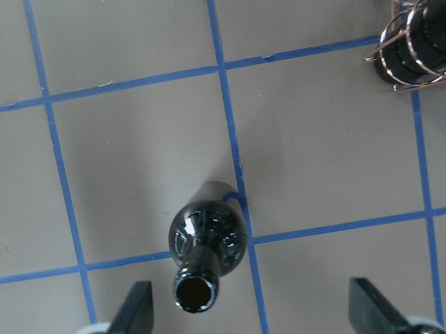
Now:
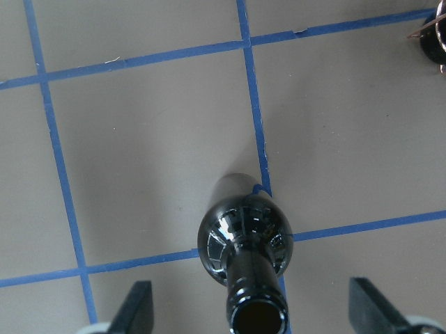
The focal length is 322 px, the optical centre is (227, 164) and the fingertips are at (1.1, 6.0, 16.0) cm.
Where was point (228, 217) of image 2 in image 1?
[193, 218]
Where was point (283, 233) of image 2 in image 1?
[237, 232]
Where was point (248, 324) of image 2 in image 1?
[188, 294]
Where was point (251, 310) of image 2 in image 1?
[190, 284]
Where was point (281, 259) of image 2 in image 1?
[235, 254]
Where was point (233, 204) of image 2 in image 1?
[199, 207]
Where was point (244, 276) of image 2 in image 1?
[190, 261]
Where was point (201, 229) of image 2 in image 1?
[171, 228]
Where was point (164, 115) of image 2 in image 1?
[151, 130]
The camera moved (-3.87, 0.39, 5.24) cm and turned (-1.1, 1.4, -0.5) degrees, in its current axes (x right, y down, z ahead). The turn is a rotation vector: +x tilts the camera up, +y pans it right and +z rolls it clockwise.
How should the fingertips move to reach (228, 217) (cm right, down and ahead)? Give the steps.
In image 1: (193, 218)
Lens distortion: small
Without the rotation = (193, 218) rotated by (1.1, -1.4, 0.5) degrees = (185, 211)
Parallax in x = 185 − 228 = -43 px
Pixels from centre = 185 − 227 = -42 px
Depth = (focal length × move right − pixels from centre × move ahead) ÷ parallax = (322 × (-3.87) − (-42) × 5.24) ÷ (-43) = (-1246.14 − (-220.08)) ÷ (-43) = -1026.06 ÷ (-43) = 23.9 cm
Right of the camera = (x − centre x) × depth ÷ focal length = (228 − 227) × 23.9 ÷ 322 = 0.1 cm
Down from the camera = (y − centre y) × depth ÷ focal length = (217 − 164) × 23.9 ÷ 322 = 3.9 cm
Offset = (right, down, depth) − fingertips = (0.1, 3.9, 23.9) − (1.1, 6.0, 16.0) = (-1.0, -2.1, 7.9) cm
If I closed now, would that point be between the fingertips? no
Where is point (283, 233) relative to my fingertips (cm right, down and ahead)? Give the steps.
In image 1: (237, 232)
Lens distortion: small
Without the rotation = (237, 232) rotated by (1.1, -1.4, 0.5) degrees = (229, 226)
Parallax in x = 229 − 283 = -54 px
Pixels from centre = 229 − 227 = 2 px
Depth = (focal length × move right − pixels from centre × move ahead) ÷ parallax = (322 × (-3.87) − 2 × 5.24) ÷ (-54) = (-1246.14 − 10.48) ÷ (-54) = -1256.62 ÷ (-54) = 23.3 cm
Right of the camera = (x − centre x) × depth ÷ focal length = (283 − 227) × 23.3 ÷ 322 = 4.1 cm
Down from the camera = (y − centre y) × depth ÷ focal length = (233 − 164) × 23.3 ÷ 322 = 5.0 cm
Offset = (right, down, depth) − fingertips = (4.1, 5.0, 23.3) − (1.1, 6.0, 16.0) = (3.0, -1.0, 7.3) cm
If I closed now, would that point be between the fingertips? no
